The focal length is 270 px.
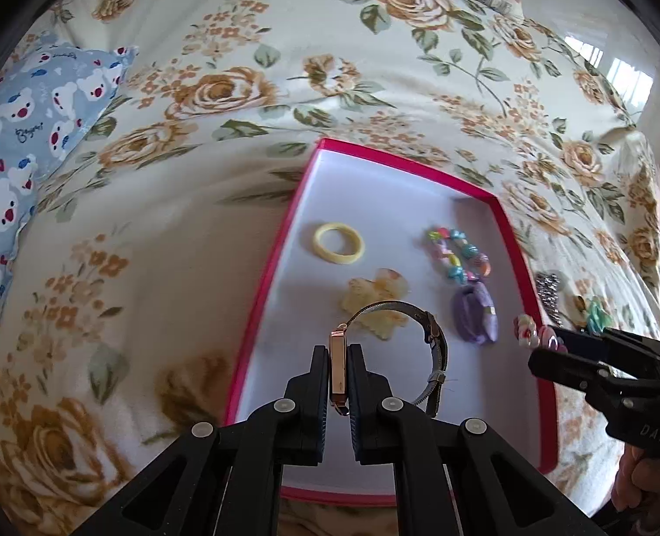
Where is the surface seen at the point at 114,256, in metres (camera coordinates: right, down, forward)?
(-0.201, -0.014, 0.191)

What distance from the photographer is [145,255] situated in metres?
0.20

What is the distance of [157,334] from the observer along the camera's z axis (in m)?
0.15

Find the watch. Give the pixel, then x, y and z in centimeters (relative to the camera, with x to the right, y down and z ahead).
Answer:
(338, 368), at (0.3, 4.1, 10.5)

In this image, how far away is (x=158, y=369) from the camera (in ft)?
0.46

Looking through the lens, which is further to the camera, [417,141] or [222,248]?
[417,141]

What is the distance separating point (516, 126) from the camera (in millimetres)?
434

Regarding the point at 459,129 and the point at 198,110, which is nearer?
the point at 198,110

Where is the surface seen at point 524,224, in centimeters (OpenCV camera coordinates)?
(26.0, -6.3, 29.2)

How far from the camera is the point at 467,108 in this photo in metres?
0.43

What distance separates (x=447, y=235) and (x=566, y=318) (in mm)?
175

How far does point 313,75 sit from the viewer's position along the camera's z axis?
0.37 meters

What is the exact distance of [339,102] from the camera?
390mm

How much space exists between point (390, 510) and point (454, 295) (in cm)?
16.5

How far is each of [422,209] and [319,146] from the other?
0.393 ft

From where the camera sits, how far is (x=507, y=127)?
0.44m

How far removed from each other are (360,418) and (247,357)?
0.07 m

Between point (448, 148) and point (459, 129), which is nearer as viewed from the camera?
point (448, 148)
